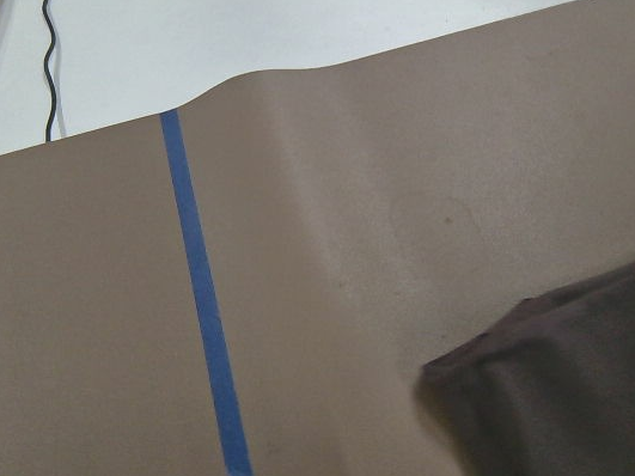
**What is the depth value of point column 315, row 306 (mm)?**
253 mm.

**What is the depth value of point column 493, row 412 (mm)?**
225 mm.

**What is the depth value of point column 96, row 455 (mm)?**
229 mm.

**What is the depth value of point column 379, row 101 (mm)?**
309 mm.

